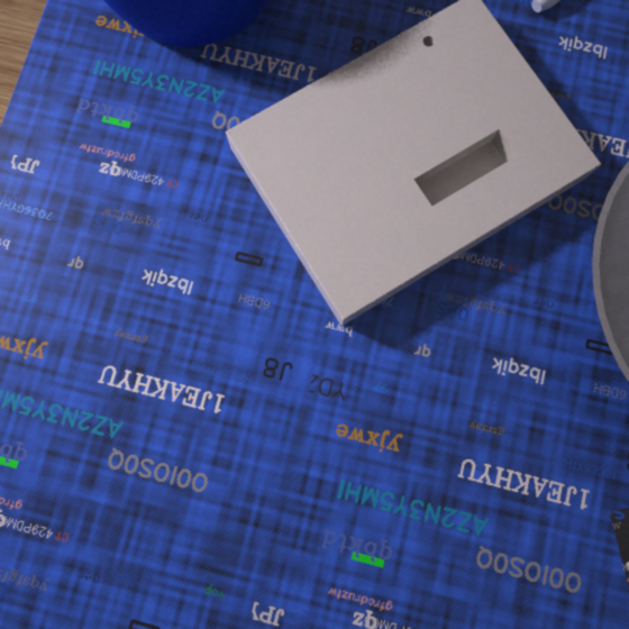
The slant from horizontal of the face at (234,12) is 80 deg.
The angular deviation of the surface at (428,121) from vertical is 90 deg.
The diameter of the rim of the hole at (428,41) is 0.006 m.
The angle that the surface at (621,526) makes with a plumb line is 67 deg.
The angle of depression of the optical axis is 80 deg.
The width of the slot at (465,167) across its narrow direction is 0.016 m.
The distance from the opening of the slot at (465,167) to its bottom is 0.013 m.
